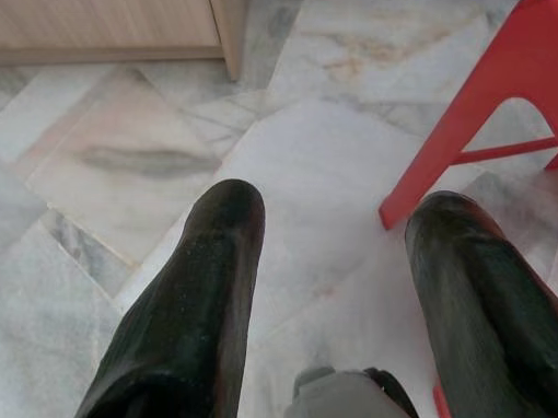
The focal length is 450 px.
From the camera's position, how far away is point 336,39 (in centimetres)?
88.1

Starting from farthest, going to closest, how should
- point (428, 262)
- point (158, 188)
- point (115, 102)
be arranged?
point (115, 102) → point (158, 188) → point (428, 262)

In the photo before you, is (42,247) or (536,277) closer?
(536,277)

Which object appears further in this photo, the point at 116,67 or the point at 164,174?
the point at 116,67

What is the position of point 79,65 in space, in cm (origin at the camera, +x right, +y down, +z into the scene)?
(-39.7, -28.7, 90.0)

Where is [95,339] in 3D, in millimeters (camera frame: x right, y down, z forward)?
(-264, 189, 665)

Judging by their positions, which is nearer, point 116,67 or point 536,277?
point 536,277

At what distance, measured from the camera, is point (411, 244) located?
103 millimetres

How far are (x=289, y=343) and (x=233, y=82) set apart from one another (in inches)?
19.40

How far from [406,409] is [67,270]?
1.947 ft

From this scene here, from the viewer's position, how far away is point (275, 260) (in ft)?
2.270

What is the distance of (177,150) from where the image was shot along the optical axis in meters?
0.795

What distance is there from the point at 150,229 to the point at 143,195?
66mm

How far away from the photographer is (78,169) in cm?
79.5

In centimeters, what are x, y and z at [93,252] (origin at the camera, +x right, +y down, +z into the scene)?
(-29.2, 6.9, 72.3)

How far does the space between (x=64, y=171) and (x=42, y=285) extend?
0.203 metres

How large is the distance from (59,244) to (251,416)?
40.5 cm

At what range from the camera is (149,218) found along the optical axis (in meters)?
0.742

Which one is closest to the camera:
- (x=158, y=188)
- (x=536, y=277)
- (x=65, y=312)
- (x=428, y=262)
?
(x=536, y=277)

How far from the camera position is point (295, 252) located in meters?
0.695

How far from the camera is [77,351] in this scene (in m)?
0.661

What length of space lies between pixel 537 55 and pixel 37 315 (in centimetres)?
71.9

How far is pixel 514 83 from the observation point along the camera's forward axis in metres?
0.339
